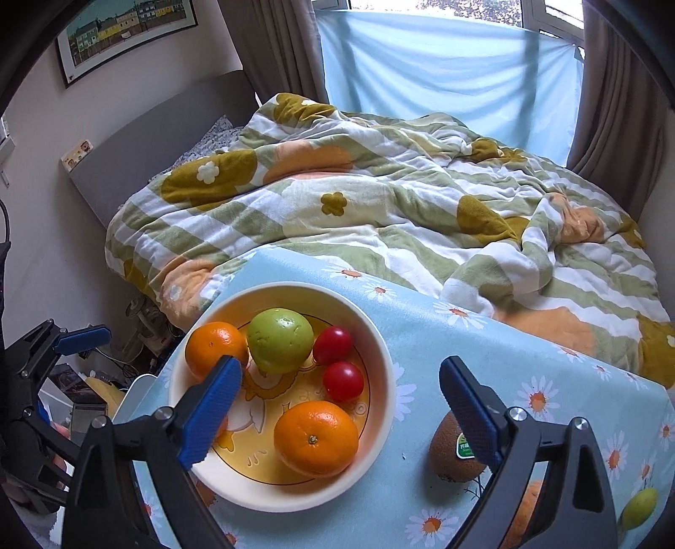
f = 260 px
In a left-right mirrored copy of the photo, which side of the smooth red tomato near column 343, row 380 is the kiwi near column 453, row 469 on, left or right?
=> left
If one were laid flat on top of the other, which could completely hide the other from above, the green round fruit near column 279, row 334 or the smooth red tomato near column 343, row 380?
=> the green round fruit
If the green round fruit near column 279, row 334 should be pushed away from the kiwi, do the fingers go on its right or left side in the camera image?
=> right
